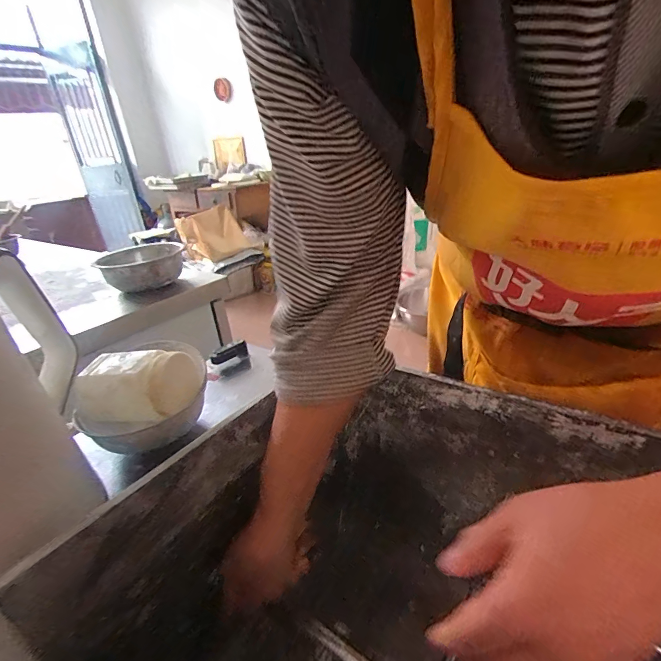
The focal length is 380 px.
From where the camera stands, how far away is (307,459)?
1.224 feet

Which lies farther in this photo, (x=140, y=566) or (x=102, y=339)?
(x=102, y=339)

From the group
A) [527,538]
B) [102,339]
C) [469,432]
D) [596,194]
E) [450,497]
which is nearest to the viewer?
[596,194]

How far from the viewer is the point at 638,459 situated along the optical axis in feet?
1.059

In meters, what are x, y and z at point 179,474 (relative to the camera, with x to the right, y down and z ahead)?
(-0.136, 0.129, 0.339)

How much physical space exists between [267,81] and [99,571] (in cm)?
38.0

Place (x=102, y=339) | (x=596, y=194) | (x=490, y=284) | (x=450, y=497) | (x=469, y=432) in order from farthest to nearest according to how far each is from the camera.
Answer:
(x=102, y=339)
(x=450, y=497)
(x=469, y=432)
(x=490, y=284)
(x=596, y=194)

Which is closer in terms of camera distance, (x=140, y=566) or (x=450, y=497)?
(x=140, y=566)

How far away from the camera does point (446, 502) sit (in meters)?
0.479

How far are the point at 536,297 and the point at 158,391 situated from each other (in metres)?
0.349

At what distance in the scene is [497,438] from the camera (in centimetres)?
39.7

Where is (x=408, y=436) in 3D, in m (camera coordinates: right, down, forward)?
(0.097, 0.132, 0.473)

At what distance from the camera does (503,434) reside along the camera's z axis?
39.2cm

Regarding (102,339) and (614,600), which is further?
(102,339)

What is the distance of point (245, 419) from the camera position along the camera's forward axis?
0.396m

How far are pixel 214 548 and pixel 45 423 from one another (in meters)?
0.242

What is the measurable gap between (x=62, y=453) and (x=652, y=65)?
2.030 feet

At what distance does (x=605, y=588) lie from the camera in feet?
0.561

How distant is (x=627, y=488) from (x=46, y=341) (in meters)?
0.486

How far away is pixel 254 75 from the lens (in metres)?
0.239

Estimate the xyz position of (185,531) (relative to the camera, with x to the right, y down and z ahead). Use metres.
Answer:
(-0.138, 0.190, 0.356)

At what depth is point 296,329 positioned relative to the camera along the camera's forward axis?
35.2 centimetres

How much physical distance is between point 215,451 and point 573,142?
36.3cm
